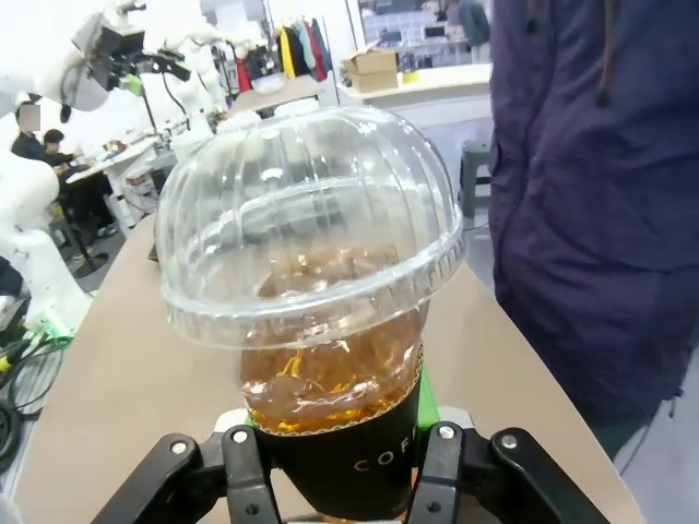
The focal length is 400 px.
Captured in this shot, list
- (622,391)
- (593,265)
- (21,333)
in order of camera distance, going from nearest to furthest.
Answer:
(593,265) < (622,391) < (21,333)

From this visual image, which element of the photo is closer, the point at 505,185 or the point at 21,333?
the point at 505,185

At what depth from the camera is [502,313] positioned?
40.4cm

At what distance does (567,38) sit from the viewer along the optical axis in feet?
0.881

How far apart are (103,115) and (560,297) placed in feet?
8.693

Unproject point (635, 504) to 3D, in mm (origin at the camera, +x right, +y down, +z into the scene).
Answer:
(211, 172, 200)

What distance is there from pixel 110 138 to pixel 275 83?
1.154 metres

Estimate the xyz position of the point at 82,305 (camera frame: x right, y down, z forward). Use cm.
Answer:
(-64.0, 7.8, 79.3)

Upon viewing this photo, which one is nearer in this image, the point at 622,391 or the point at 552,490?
the point at 552,490

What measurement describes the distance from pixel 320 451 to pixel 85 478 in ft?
1.229

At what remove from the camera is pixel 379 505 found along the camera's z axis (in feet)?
0.375

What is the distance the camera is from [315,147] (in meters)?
0.083

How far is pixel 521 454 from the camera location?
0.084 metres

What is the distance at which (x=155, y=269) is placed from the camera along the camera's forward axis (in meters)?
0.644

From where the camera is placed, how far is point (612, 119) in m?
0.258

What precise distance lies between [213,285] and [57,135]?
11.532 feet

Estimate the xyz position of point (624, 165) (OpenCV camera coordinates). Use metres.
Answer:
(0.230, -0.090, 0.268)

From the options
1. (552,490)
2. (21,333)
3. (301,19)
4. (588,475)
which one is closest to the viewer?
(552,490)

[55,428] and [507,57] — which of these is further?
[55,428]

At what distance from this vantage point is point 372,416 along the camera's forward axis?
0.091 m

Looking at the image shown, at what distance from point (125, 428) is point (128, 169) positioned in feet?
8.160

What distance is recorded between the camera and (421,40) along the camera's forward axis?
4.976m

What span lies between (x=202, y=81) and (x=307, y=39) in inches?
69.08
